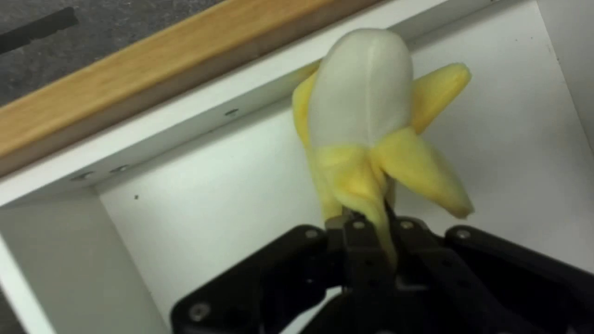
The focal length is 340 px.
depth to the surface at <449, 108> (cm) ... 26
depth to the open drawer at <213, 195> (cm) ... 27
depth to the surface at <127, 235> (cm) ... 27
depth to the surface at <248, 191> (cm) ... 27
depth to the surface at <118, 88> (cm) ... 12
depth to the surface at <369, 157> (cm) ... 15
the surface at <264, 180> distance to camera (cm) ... 27
